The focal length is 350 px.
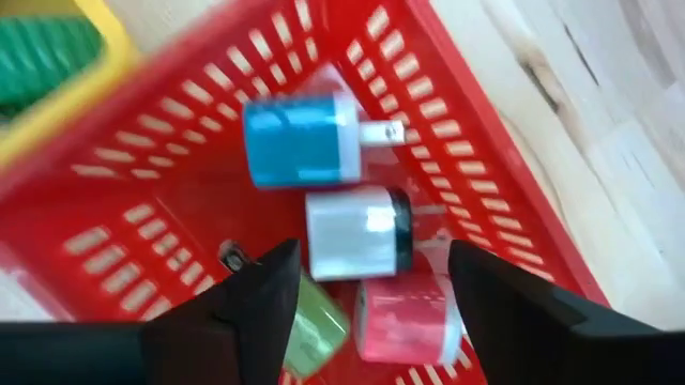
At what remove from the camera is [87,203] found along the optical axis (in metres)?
0.10

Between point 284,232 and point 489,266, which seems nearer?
point 489,266

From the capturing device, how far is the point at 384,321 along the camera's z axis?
0.12 meters

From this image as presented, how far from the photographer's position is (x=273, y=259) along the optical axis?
8.8cm

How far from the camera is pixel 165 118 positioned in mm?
91

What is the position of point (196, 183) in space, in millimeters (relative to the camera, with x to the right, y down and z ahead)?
(-56, -4, 133)

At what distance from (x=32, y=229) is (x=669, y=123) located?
0.23 m

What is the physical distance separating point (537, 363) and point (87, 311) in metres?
0.11

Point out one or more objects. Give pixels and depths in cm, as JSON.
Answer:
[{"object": "blue plug adapter", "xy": [303, 143], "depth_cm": 10.8}]

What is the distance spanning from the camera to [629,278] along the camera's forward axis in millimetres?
163

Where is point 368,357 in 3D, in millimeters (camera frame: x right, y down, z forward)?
(9, 59, 124)

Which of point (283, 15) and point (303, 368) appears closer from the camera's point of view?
point (283, 15)

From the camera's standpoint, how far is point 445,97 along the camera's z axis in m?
0.09

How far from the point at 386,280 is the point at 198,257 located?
0.241 feet

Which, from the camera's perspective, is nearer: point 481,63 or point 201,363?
point 201,363

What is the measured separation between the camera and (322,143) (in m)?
0.11

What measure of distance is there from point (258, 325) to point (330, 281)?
73 mm

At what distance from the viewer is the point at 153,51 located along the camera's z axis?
0.12 m
